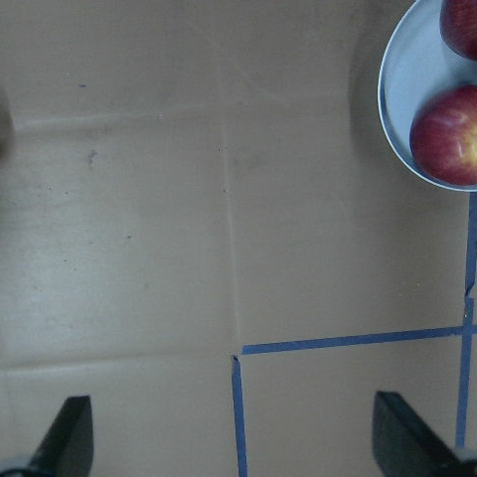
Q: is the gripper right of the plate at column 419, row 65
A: no
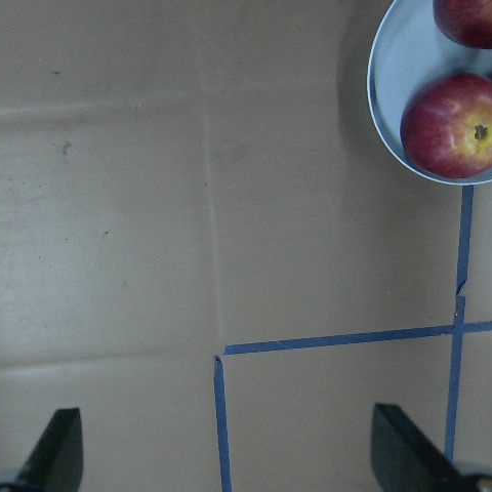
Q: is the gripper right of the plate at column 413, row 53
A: no
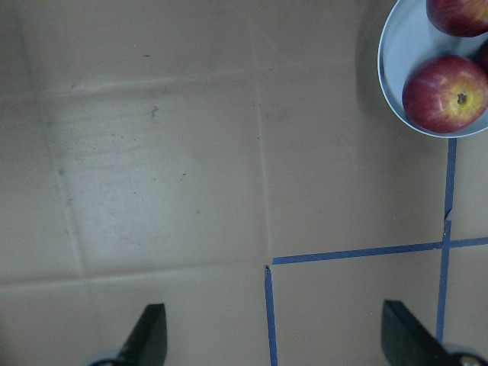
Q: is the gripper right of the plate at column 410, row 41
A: no
